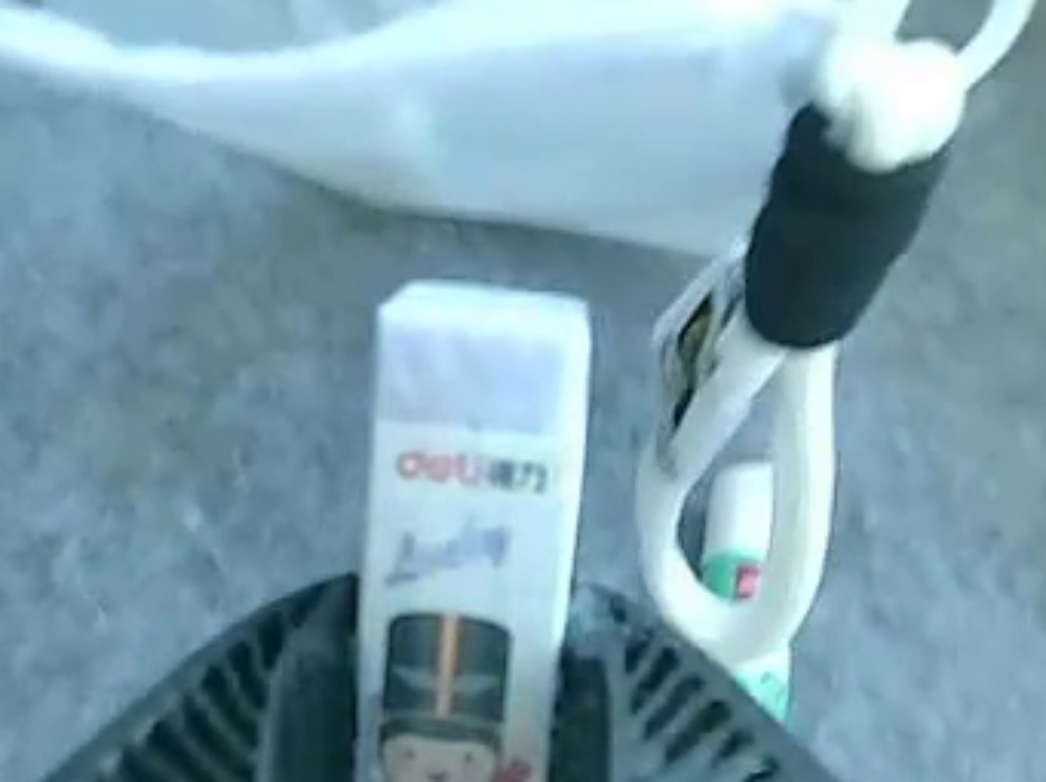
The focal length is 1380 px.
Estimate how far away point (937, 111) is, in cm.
14.3
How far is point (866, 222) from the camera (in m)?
0.152
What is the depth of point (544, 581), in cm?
11.7
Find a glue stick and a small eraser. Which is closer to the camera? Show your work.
Glue stick: pixel (740, 492), depth ≈ 29.5 cm
Small eraser: pixel (480, 366), depth ≈ 11.4 cm
Depths: 11.4 < 29.5
Closer: small eraser
